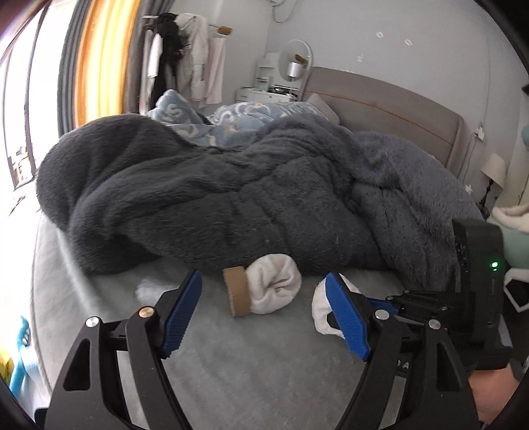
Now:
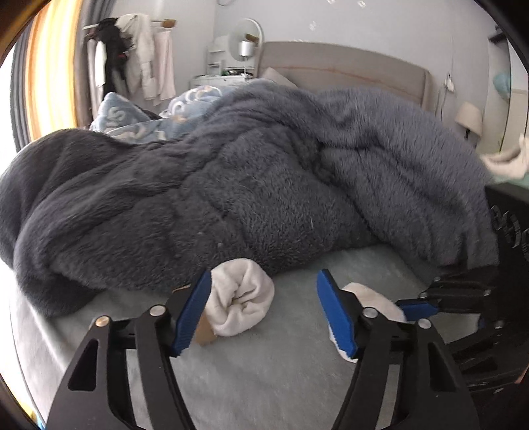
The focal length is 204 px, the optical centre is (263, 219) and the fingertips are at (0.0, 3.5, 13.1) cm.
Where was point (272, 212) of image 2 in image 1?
[309, 225]
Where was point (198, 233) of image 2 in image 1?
[253, 229]
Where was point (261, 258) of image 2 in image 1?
[295, 258]
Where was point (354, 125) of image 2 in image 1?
[382, 168]
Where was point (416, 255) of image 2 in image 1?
[414, 280]
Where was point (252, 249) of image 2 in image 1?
[289, 250]
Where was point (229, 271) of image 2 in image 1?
[273, 261]
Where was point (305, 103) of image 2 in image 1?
[347, 142]
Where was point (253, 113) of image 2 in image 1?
[303, 142]
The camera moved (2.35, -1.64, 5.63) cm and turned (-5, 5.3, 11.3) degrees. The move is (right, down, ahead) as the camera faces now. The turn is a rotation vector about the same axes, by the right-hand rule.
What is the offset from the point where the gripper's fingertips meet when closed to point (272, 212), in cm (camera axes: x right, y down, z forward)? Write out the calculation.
Match in image 1: (309, 225)
Lens distortion: too large to triangulate
Depth by eye ~ 19.5 cm
Right of the camera = (x - centre x) * depth / focal length = (272 - 263) * 19.5 / 204 = 0.9 cm
Down from the camera = (y - centre y) * depth / focal length = (212 - 219) * 19.5 / 204 = -0.7 cm
Offset = (right, down, depth) - fingertips = (0.9, -0.7, 19.5) - (0.0, 3.5, 13.1) = (0.9, -4.2, 6.4) cm
Would closing now pinch that exact spot? no
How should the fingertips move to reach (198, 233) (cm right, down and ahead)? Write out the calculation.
Match in image 1: (253, 229)
Lens distortion: small
Corrected for the turn = (253, 229) rotated by (5, -5.3, -11.3) degrees = (234, 215)
Shift in x = 234 - 198 = 36 px
Pixels from centre = 234 - 263 = -29 px
Depth = (focal length * move right - pixels from centre * move ahead) / shift = (204 * 2.35 - (-29) * 5.63) / 36 = (479.4 - (-163.27)) / 36 = 642.67 / 36 = 17.9 cm
Right of the camera = (x - centre x) * depth / focal length = (198 - 263) * 17.9 / 204 = -5.7 cm
Down from the camera = (y - centre y) * depth / focal length = (233 - 219) * 17.9 / 204 = 1.2 cm
Offset = (right, down, depth) - fingertips = (-5.7, 1.2, 17.9) - (0.0, 3.5, 13.1) = (-5.7, -2.3, 4.8) cm
Would closing now pinch that exact spot? no
